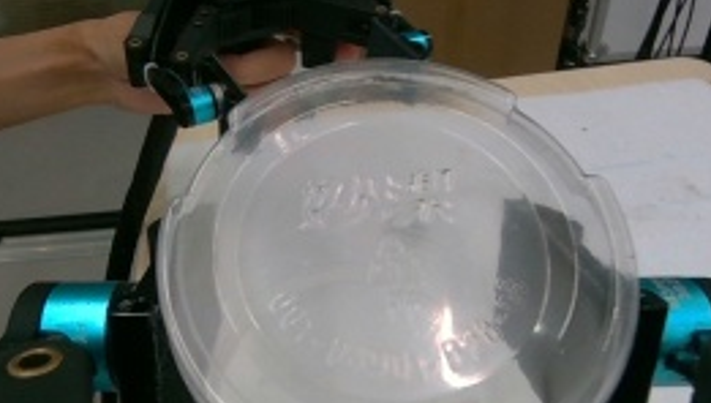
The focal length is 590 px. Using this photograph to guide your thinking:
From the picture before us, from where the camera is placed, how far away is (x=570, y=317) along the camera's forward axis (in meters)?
0.081

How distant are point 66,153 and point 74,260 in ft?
1.816

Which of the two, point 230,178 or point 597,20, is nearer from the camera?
point 230,178

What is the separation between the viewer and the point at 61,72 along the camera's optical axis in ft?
1.179

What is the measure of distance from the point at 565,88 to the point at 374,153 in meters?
0.582

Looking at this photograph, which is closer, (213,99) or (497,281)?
(497,281)

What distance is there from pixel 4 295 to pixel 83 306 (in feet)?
4.801

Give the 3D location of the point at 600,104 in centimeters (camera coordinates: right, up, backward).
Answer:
(22.1, 8.7, -56.5)

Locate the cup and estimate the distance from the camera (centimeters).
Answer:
[393,292], 8.1 centimeters

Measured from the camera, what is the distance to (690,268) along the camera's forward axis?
0.373m

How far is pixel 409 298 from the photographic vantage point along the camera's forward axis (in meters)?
0.081

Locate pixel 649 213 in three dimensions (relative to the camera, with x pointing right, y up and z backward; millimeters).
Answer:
(198, -9, -422)

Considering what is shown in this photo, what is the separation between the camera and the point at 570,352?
0.259ft

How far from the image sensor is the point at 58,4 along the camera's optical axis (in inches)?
83.48

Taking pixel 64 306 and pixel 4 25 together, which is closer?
pixel 64 306

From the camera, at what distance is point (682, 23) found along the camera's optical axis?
120.9 centimetres

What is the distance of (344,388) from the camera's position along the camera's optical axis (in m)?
0.075
